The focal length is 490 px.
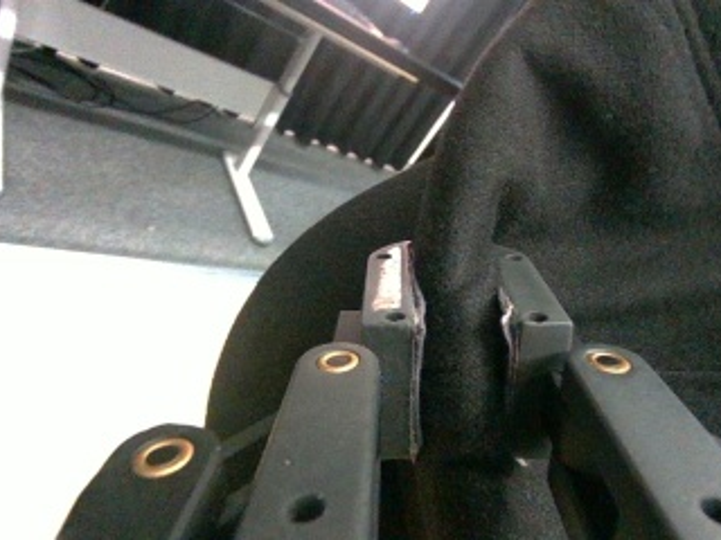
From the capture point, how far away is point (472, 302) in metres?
0.09

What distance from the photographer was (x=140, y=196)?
1509mm

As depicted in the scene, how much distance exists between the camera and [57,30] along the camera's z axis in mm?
1378

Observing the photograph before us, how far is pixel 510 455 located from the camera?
0.08 m

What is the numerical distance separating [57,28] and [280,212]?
0.82 meters

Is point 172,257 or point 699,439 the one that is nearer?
point 699,439

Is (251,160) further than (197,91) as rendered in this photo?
Yes

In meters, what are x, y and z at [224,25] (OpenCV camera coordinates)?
(-0.486, -0.881, 1.798)

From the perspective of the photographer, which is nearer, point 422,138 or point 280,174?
point 280,174

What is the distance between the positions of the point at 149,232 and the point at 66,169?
288 mm

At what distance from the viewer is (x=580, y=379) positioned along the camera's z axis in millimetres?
68

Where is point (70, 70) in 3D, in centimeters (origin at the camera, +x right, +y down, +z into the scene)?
(-101.0, -70.0, 178.9)

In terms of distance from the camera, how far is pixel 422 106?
2.43 m

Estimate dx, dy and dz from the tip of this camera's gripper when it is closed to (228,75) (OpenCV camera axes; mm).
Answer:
(-440, -637, 1501)

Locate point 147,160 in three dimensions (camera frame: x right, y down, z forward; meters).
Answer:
(-0.692, -0.358, 1.656)

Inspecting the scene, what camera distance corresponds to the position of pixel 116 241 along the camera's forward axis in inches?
52.25

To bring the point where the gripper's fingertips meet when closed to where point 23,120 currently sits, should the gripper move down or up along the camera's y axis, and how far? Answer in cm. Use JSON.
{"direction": "up", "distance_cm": 43.9}

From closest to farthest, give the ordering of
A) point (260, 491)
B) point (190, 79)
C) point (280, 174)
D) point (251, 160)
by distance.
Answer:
point (260, 491), point (190, 79), point (251, 160), point (280, 174)

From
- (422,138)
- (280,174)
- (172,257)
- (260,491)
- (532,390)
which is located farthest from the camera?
(422,138)

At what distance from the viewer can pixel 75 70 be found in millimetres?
1807

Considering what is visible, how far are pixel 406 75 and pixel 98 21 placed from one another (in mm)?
866

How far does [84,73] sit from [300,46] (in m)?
0.84

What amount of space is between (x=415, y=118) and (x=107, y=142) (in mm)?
1424

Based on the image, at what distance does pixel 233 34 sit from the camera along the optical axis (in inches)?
71.88

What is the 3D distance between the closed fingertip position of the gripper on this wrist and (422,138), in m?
2.57

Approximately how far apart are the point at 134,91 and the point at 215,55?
34.5 cm

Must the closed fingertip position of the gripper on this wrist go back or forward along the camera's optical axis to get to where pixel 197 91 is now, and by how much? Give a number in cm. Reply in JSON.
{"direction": "forward", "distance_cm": 150.6}
